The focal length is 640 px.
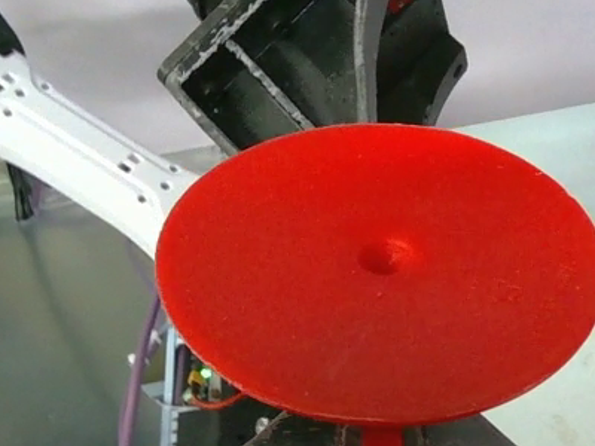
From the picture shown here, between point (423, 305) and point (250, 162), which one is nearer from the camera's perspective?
point (423, 305)

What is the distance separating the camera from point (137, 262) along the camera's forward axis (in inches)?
26.02

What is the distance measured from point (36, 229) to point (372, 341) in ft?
2.30

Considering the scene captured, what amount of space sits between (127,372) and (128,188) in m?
0.18

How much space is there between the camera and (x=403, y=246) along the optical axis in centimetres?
10.7

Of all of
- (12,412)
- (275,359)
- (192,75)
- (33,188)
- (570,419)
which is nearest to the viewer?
(275,359)

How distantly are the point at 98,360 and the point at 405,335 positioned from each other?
529mm

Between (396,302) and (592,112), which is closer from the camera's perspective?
(396,302)

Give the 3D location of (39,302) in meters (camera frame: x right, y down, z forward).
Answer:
(-0.244, 0.078, 0.646)

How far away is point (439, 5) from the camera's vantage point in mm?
272

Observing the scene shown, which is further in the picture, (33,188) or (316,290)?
(33,188)

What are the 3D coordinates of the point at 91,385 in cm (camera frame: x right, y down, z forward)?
(-17.1, 13.8, 55.6)

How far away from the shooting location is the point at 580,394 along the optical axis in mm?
457

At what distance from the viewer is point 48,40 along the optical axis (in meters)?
0.71

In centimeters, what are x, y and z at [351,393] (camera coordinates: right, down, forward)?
(0.8, 2.3, 8.6)

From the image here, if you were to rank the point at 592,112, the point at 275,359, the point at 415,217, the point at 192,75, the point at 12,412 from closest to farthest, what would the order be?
the point at 275,359 < the point at 415,217 < the point at 192,75 < the point at 12,412 < the point at 592,112

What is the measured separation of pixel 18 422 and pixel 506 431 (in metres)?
0.39

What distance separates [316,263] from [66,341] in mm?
549

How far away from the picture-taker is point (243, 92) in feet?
0.70

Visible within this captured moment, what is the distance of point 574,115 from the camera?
2.337 feet

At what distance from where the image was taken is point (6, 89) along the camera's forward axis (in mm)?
468

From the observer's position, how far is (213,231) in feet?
0.36
